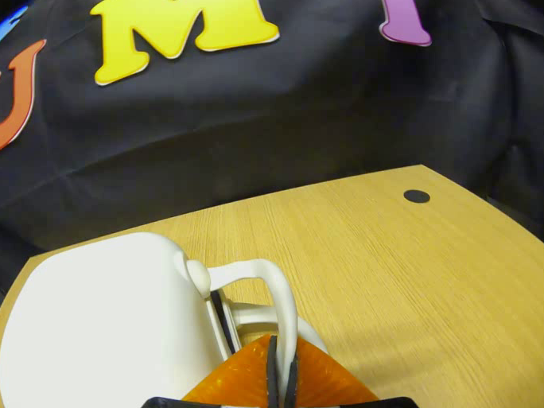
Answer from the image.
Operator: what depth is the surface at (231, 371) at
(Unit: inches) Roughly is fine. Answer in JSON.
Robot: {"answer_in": 4}
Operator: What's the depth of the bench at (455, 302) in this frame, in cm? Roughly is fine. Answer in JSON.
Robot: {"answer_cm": 22}
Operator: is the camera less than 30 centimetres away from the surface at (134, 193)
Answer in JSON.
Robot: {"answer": false}
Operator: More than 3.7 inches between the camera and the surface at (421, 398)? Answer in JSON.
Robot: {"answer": true}
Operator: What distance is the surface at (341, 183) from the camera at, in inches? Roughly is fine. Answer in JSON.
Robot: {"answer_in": 21}
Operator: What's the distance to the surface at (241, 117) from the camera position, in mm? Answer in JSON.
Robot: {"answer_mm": 421}
